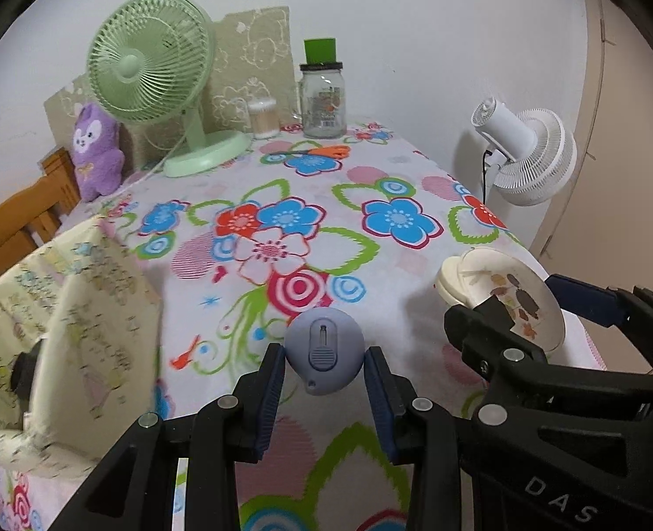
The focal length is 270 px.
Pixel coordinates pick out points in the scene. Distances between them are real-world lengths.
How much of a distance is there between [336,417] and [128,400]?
0.120m

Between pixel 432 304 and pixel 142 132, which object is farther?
pixel 142 132

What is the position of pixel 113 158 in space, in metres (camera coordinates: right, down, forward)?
(-0.417, -0.221, 0.378)

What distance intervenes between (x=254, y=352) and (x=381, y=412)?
112 millimetres

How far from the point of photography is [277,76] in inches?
17.96

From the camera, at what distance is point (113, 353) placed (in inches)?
4.22

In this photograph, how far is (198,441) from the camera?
0.053 metres

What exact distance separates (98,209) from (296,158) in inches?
15.04

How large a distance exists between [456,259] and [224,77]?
21.96 inches

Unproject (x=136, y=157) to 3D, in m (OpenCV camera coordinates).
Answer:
(-0.430, -0.256, 0.472)

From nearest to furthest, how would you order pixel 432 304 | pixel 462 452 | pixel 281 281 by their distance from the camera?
pixel 462 452 < pixel 432 304 < pixel 281 281

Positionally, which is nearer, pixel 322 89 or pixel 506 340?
pixel 506 340

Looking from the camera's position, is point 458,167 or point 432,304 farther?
point 458,167

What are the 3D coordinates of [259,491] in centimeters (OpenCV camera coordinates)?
(-3.6, 12.1, 10.4)

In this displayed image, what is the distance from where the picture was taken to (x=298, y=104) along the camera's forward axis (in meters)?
0.510

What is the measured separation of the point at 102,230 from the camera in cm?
12.7

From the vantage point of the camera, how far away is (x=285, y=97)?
49.3 cm

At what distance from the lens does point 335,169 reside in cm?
34.9

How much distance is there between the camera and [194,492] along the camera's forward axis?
1.46 inches

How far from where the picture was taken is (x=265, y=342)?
173mm

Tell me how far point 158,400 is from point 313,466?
111mm

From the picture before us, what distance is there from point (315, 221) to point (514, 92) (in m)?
0.808

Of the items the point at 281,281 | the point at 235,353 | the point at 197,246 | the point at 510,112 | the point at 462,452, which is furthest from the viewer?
the point at 510,112
